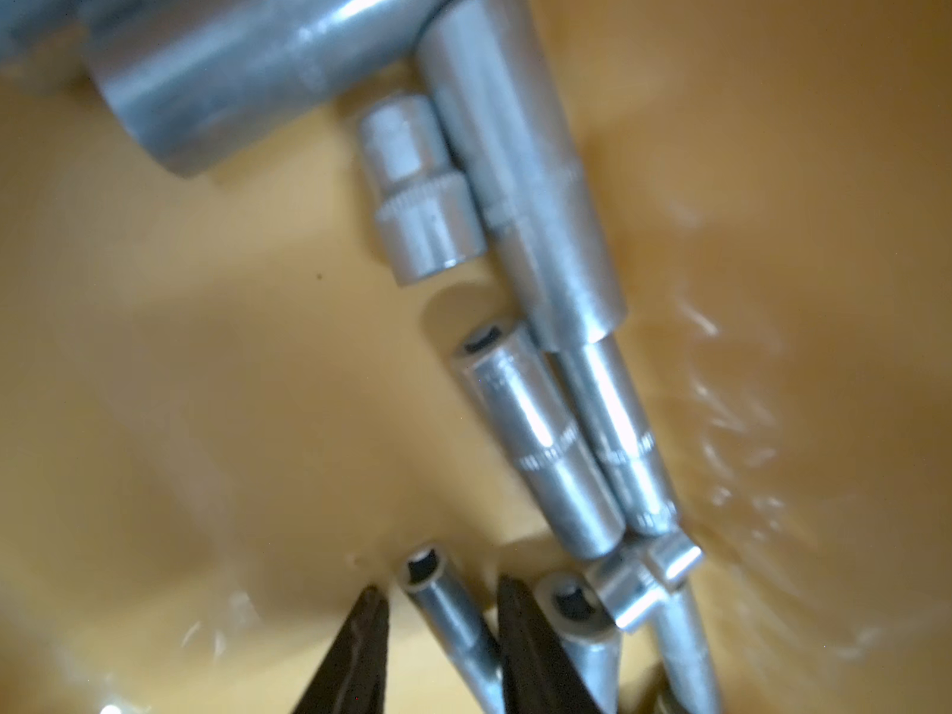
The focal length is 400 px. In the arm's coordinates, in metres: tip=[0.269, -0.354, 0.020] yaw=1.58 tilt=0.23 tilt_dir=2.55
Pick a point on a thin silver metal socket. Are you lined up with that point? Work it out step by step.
Thin silver metal socket: pixel (444, 611)
Where the gripper would land: (450, 586)
Gap right in the picture ≈ -0.003 m
Gap up in the picture ≈ 0.003 m
Picture right, in the arm's axes = (cos(yaw), sin(yaw)) = (cos(1.58), sin(1.58)) = (-0.009, 1.000)
Picture up, in the arm's axes = (-sin(yaw), cos(yaw)) = (-1.000, -0.009)
Move = gap right × picture right + gap up × picture up = -0.003 × (-0.009, 1.000) + 0.003 × (-1.000, -0.009) = (-0.003, -0.003) m
Target = tip + move = (0.269, -0.354) + (-0.003, -0.003) = (0.266, -0.357) m
Length of the move = √((-0.003)² + (-0.003)²) = 0.004 m
Lined up (within 0.02 m)? 0.004 < 0.02, so yes
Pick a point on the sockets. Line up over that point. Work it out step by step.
Sockets: pixel (539, 446)
Where the gripper would land: (450, 586)
Gap right in the picture ≈ 0.016 m
Gap up in the picture ≈ 0.039 m
Picture right, in the arm's axes = (cos(yaw), sin(yaw)) = (cos(1.58), sin(1.58)) = (-0.009, 1.000)
Picture up, in the arm's axes = (-sin(yaw), cos(yaw)) = (-1.000, -0.009)
Move = gap right × picture right + gap up × picture up = 0.016 × (-0.009, 1.000) + 0.039 × (-1.000, -0.009) = (-0.039, 0.016) m
Target = tip + move = (0.269, -0.354) + (-0.039, 0.016) = (0.230, -0.338) m
Length of the move = √((-0.039)² + 0.016²) = 0.042 m
Lined up before the move (within 0.02 m)? 0.042 ≥ 0.02, so no
